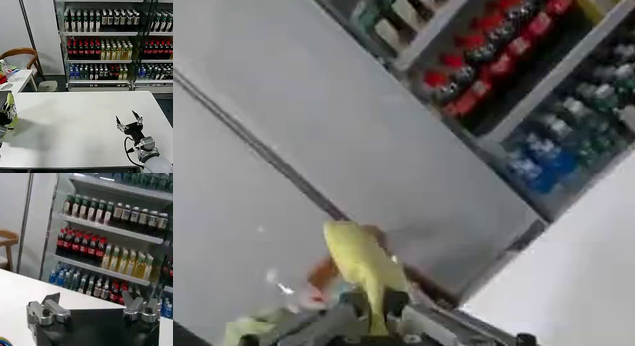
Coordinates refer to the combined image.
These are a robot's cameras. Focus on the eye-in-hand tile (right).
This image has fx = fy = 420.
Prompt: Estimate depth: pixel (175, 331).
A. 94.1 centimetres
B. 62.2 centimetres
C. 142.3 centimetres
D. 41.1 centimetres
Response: A.

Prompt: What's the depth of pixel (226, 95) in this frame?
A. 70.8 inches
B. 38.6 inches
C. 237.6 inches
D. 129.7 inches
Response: A.

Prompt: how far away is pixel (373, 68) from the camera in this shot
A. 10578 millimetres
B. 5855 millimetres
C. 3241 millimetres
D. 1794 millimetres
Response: D.

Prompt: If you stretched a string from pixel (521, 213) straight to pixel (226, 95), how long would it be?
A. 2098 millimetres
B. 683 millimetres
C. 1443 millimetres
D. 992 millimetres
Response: C.

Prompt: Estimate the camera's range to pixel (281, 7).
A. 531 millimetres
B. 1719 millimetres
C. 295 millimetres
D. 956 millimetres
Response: B.

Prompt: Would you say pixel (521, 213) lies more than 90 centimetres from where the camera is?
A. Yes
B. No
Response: A.

